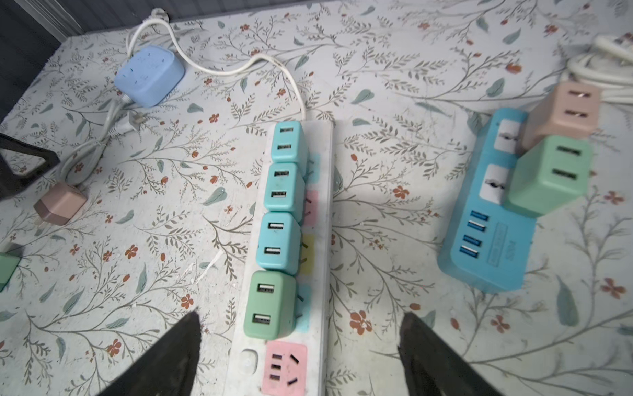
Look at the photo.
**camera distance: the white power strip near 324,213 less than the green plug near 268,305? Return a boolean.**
false

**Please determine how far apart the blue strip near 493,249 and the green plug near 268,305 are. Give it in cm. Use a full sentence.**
A string stretched from the blue strip near 493,249 to the green plug near 268,305 would measure 17.7 cm.

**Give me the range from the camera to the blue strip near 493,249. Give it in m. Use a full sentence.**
The blue strip near 493,249 lies at roughly 0.192 m from the camera.

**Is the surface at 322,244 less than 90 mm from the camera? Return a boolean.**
false

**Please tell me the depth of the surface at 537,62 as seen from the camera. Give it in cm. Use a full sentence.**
Relative to the camera, the surface at 537,62 sits at a depth of 28.5 cm.

